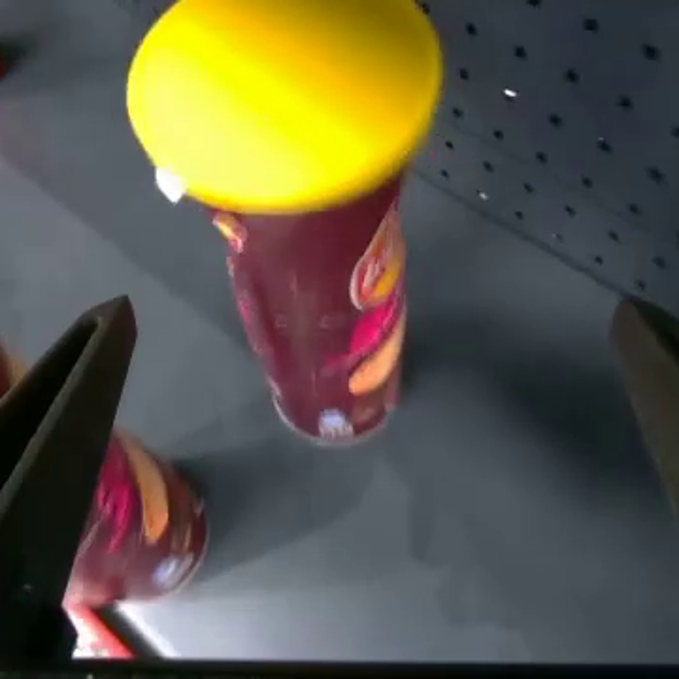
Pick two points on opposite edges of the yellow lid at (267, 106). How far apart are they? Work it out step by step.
Real size ≈ 6.9 cm
Endpoints: (129, 106), (434, 106)
Apparent size = 434 − 129 = 305 px
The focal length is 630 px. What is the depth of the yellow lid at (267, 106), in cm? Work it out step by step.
Depth = focal length × real size / apparent size = 630 × 6.9 / 305 = 14.3 cm
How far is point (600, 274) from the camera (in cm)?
34.7
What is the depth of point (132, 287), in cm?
36.9
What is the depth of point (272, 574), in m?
0.291
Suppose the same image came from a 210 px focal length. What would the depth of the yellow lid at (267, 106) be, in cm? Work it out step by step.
Depth = focal length × real size / apparent size = 210 × 6.9 / 305 = 4.8 cm
